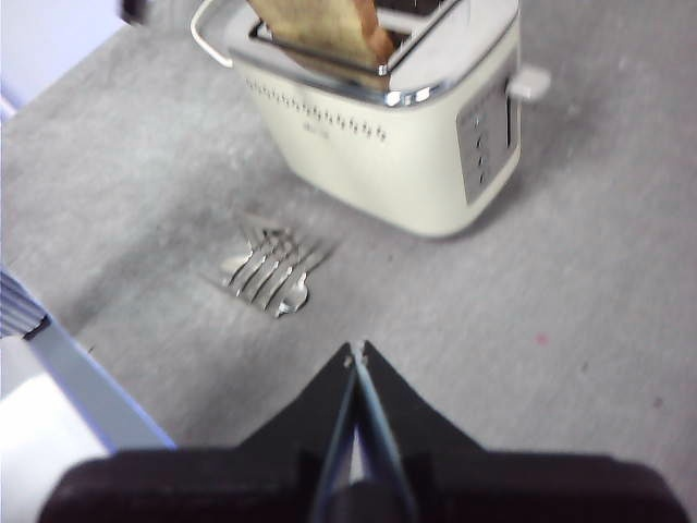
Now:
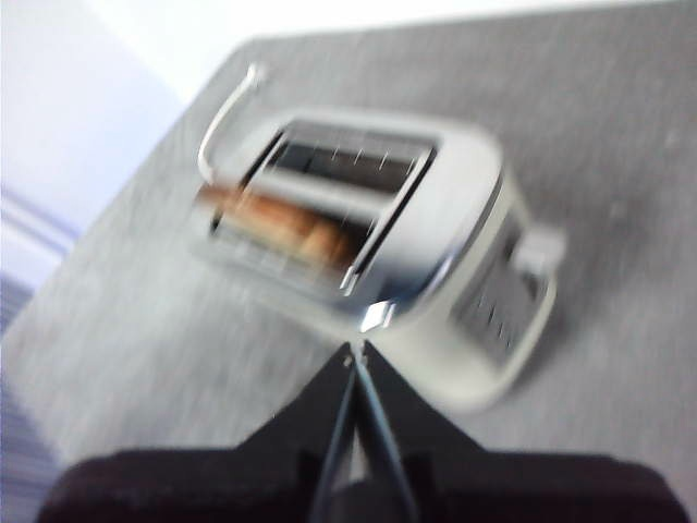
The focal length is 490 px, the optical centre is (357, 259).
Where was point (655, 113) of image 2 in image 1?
[614, 44]
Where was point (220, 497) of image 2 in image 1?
on the gripper
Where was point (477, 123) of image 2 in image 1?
hidden
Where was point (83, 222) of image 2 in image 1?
[31, 92]
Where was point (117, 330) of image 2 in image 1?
[90, 169]
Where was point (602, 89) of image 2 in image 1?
[576, 21]
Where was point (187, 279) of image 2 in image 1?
[171, 132]
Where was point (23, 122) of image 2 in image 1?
out of view
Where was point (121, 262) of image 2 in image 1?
[96, 111]
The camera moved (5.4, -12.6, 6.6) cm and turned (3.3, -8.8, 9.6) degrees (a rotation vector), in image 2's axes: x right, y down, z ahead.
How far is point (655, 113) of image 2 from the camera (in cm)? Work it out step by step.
Match in image 1: (614, 44)
Lens distortion: small
With the camera's turn undone = (614, 44) rotated by (-3.3, 8.8, -9.6) degrees = (668, 10)
Parallax in y = 10 − 113 = -103 px
Pixels from centre = 10 − 259 = -249 px
Depth = (focal length × move down − pixels from centre × move ahead) / parallax = (490 × (-12.6) − (-249) × 6.6) / (-103) = (-6174 − (-1643.4)) / (-103) = -4530.6 / (-103) = 44.0 cm
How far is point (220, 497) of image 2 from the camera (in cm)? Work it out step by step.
Match in image 1: it moves with the camera, so can't triangulate
Depth by eye ≈ 5.3 cm
